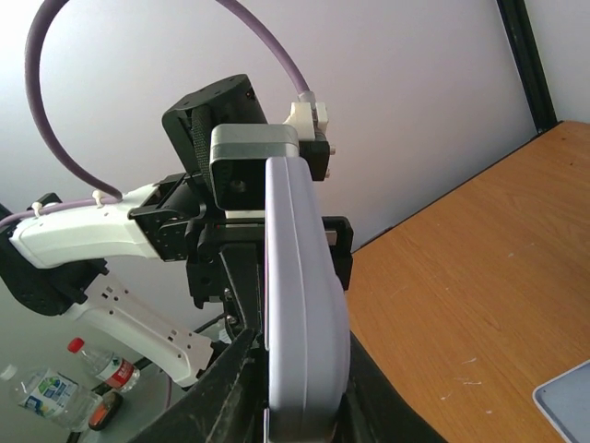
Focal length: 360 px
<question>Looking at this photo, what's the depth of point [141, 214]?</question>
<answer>31 centimeters</answer>
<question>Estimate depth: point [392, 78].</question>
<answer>70 centimeters</answer>
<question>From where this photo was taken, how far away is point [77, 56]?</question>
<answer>60 centimeters</answer>
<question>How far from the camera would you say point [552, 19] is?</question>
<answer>62 centimeters</answer>
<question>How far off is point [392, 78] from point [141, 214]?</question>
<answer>58 centimeters</answer>
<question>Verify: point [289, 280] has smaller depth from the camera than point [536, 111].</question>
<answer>yes</answer>
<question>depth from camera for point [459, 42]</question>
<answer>69 centimeters</answer>
